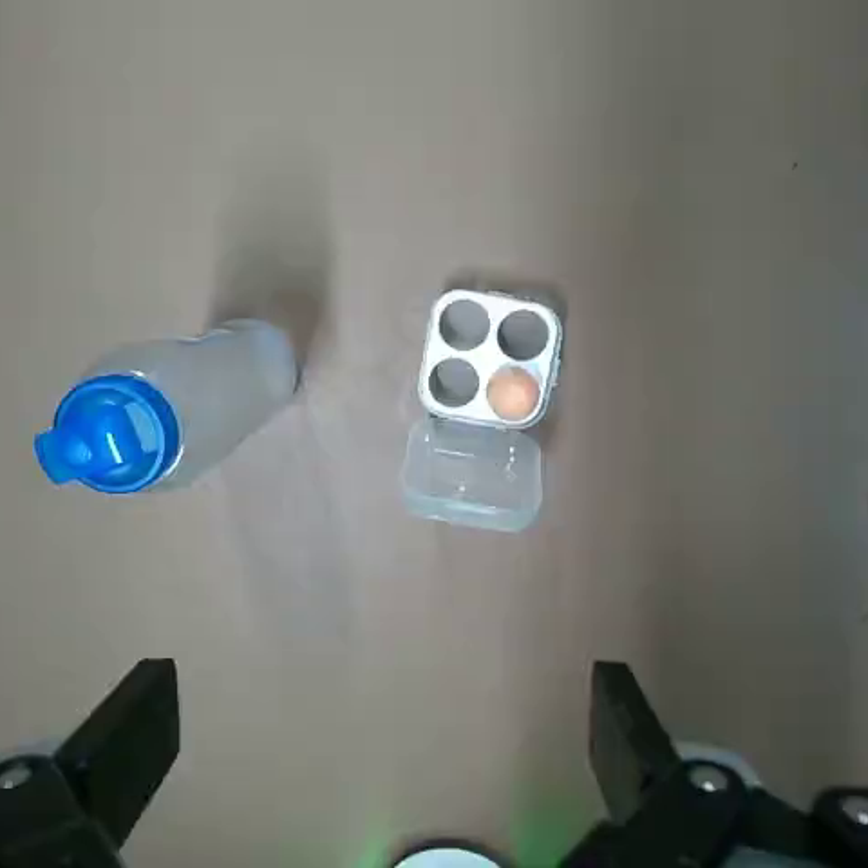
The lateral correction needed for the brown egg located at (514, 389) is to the right.
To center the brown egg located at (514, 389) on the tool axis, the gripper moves 7.0 cm right and 4.3 cm up.
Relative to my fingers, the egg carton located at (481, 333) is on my right.
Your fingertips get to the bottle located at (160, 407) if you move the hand 13.6 cm left, 4.2 cm up and 21.8 cm forward.
